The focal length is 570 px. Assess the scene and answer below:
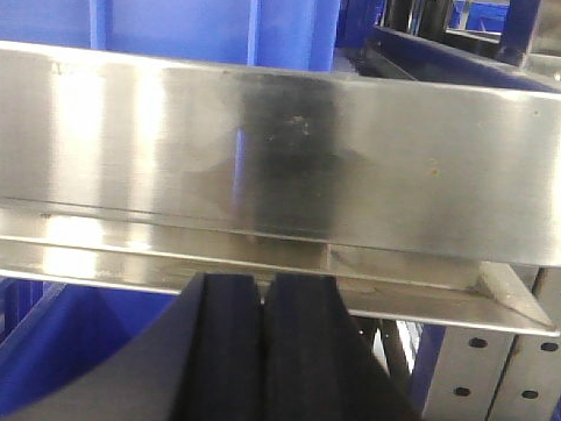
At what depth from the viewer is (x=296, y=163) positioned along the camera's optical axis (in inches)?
9.05

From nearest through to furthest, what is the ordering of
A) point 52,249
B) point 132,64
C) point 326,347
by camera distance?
point 326,347
point 132,64
point 52,249

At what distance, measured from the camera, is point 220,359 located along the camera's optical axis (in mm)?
91

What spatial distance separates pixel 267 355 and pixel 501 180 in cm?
16.8

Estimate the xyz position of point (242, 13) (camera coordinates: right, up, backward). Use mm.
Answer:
(-15, 79, -228)

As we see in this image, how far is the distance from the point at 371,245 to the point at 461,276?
0.063 meters

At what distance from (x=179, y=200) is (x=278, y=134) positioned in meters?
0.050

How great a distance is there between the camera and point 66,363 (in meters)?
0.819

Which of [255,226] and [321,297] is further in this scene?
[255,226]

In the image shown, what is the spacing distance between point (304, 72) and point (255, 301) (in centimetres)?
13.0

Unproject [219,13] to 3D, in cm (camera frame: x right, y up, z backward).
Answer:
(-2.5, 8.0, -22.9)

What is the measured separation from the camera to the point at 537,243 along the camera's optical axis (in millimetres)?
240

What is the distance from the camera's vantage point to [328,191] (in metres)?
0.234

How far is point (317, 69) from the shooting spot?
0.799 ft

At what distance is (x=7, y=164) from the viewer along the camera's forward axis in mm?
233

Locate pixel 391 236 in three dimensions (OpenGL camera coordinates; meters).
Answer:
(0.046, -0.011, -0.240)

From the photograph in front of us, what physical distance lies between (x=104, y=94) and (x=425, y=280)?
0.551 feet

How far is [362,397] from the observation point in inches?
3.19

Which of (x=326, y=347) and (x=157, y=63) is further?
(x=157, y=63)

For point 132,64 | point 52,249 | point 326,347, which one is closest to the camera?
point 326,347

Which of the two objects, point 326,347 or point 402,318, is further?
point 402,318

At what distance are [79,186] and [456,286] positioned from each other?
0.178 m

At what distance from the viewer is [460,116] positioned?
223mm
